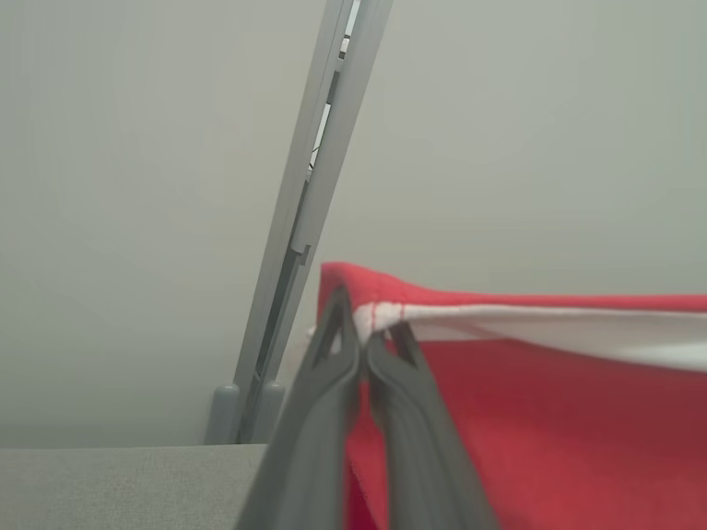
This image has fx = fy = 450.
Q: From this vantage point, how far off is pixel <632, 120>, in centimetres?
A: 64.9 cm
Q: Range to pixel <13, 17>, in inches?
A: 17.1 in
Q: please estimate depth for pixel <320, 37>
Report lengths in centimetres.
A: 49.4 cm
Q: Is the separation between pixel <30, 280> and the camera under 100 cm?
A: Yes
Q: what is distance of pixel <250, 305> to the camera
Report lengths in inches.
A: 24.1 in
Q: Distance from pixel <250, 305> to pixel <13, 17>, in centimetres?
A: 39.3 cm
